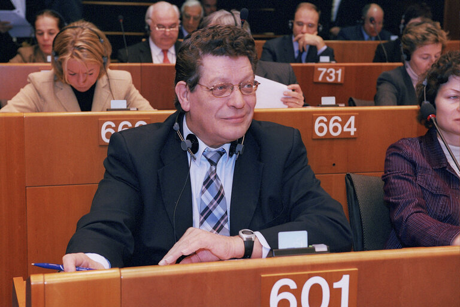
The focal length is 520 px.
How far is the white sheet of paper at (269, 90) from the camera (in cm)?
264.1
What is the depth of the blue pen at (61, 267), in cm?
96.5
